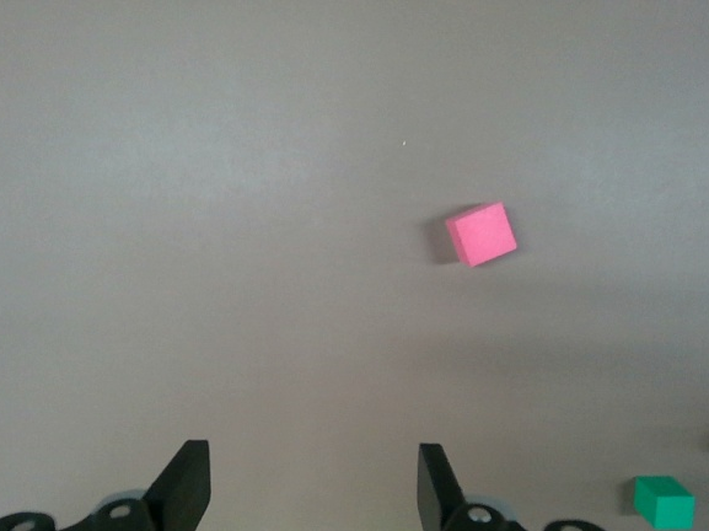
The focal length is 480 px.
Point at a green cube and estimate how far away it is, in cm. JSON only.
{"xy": [662, 500], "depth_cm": 63.4}
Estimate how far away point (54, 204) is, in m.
0.64
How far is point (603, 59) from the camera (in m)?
0.58
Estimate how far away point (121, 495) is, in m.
0.71
